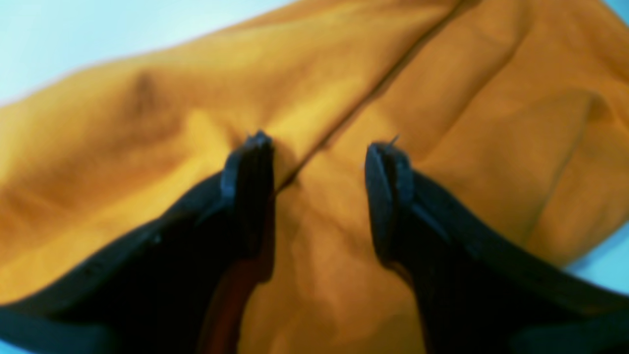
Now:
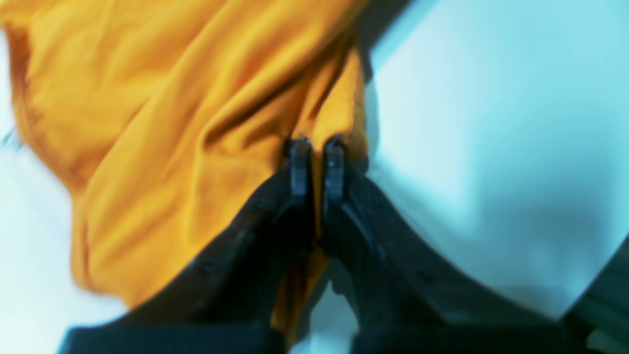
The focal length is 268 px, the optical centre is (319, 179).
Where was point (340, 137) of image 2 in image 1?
moved
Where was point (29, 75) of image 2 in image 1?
out of view
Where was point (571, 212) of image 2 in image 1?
out of view
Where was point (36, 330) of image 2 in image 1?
out of view
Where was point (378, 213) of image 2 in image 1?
on the gripper
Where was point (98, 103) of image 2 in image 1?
out of view
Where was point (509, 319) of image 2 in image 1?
on the gripper
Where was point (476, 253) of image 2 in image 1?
out of view
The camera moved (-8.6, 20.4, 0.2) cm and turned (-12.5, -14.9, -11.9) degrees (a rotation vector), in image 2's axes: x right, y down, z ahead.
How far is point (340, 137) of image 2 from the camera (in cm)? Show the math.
Match in image 1: it moved, so can't triangulate
Estimated depth ≈ 10.4 cm
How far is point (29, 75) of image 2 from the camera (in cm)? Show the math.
Match in image 1: out of view, so can't triangulate
Estimated depth ≈ 13.6 cm
